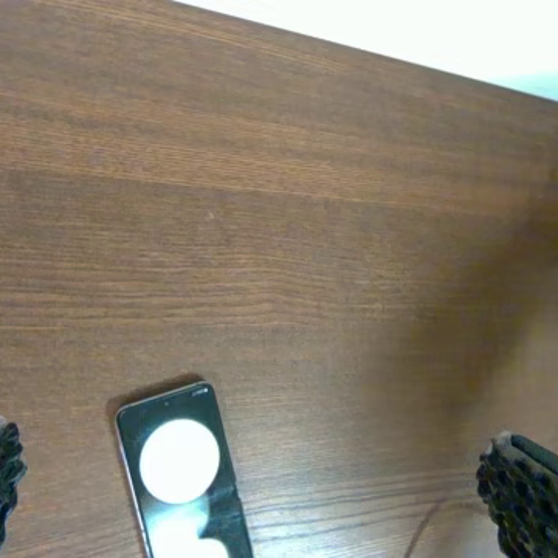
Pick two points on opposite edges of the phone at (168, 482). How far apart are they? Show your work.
Real size ≈ 7.1 cm
Opposite edges: (132, 491), (231, 467)
Size in pixels = √((231 - 132)² + (491 - 467)²) = 102 px
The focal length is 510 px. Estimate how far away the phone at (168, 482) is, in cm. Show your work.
Distance = focal length · real size / size in pixels = 510 · 7.1 / 102 = 35.5 cm
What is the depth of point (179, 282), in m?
0.368
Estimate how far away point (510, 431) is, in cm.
49.4
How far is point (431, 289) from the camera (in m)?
0.470
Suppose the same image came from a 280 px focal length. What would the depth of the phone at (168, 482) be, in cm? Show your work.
Distance = focal length · real size / size in pixels = 280 · 7.1 / 102 = 19.5 cm
